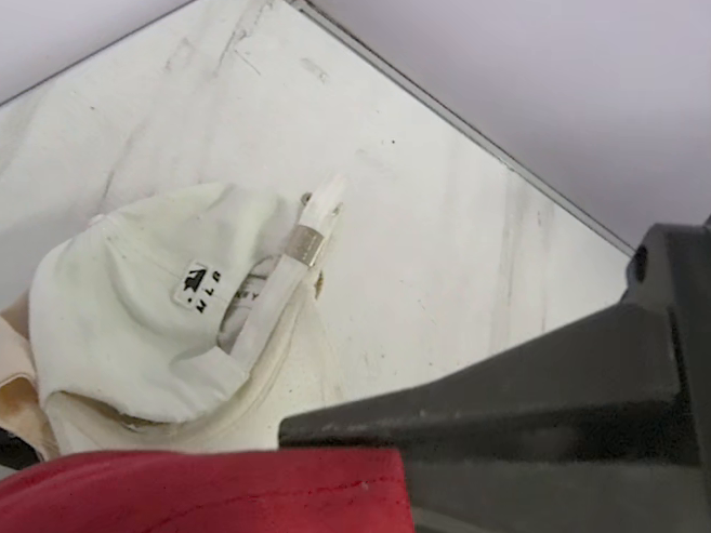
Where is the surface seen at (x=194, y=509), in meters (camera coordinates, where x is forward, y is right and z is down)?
(0.126, -0.029, 0.041)

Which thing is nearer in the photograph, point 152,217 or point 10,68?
point 152,217

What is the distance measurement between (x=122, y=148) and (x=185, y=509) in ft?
1.75

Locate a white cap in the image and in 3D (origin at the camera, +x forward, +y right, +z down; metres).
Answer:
(157,314), at (0.451, -0.127, 0.029)

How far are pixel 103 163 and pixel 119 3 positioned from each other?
6.84 inches

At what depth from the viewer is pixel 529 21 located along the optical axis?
0.73 metres

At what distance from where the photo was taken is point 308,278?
44.0 centimetres

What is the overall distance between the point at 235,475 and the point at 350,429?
30 millimetres

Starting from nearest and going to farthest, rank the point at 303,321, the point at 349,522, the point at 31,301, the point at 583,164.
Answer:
the point at 349,522 < the point at 31,301 < the point at 303,321 < the point at 583,164

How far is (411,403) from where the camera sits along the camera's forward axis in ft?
0.49

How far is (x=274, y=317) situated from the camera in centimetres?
43.4

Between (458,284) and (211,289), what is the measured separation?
255 millimetres

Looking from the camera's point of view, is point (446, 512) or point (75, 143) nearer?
point (446, 512)

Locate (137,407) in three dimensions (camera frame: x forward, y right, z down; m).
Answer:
(0.385, -0.120, 0.073)

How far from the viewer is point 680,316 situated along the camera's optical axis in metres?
0.15

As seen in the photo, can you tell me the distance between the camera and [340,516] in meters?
0.13

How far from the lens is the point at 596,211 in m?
0.79

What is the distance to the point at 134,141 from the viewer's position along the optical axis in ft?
2.04
